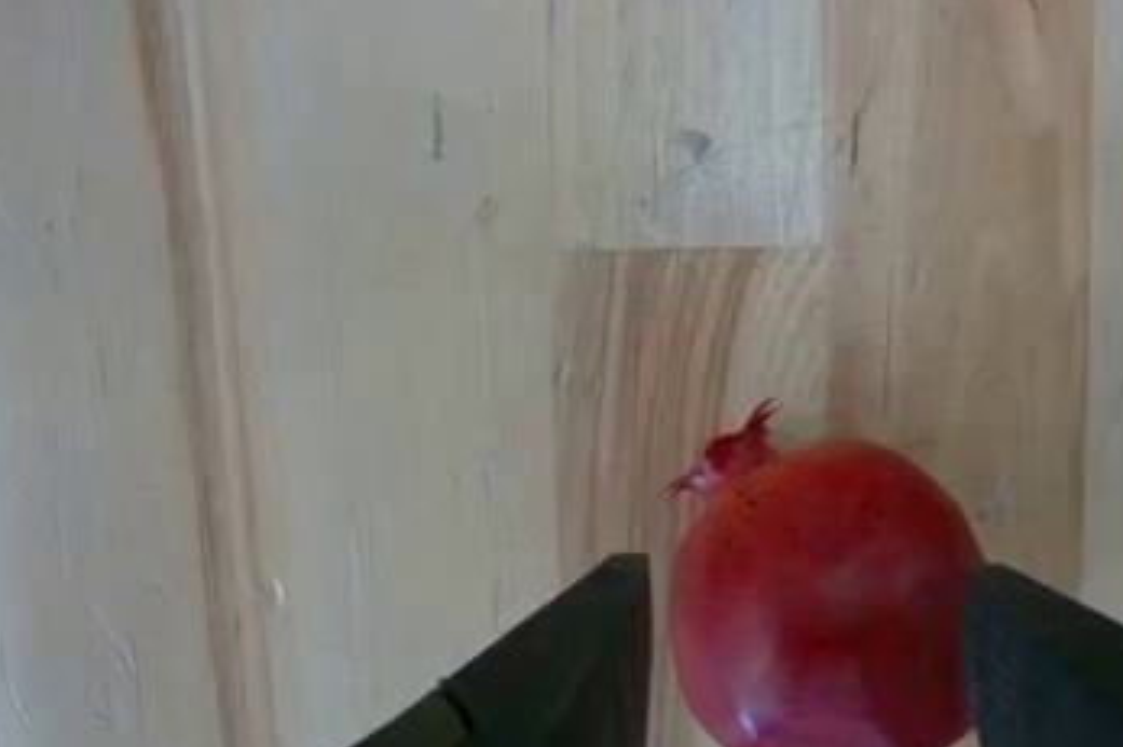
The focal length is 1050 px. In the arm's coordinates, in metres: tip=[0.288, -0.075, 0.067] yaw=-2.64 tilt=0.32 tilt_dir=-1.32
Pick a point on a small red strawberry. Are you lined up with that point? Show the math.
Small red strawberry: at (823, 606)
Where the gripper would land: (783, 566)
Offset right in the picture ≈ 0.005 m
Offset up in the picture ≈ -0.005 m
Picture right, in the arm's axes = (cos(yaw), sin(yaw)) = (cos(-2.64), sin(-2.64)) = (-0.877, -0.481)
Picture up, in the arm's axes = (-sin(yaw), cos(yaw)) = (0.481, -0.877)
Move = offset right × picture right + offset up × picture up = 0.005 × (-0.877, -0.481) + (-0.005) × (0.481, -0.877) = (-0.007, 0.002) m
Target = tip + move = (0.288, -0.075) + (-0.007, 0.002) = (0.281, -0.073) m
Distance to move = √((-0.007)² + 0.002²) = 0.007 m
Lined up (within 0.02 m)? 0.007 < 0.02, so yes
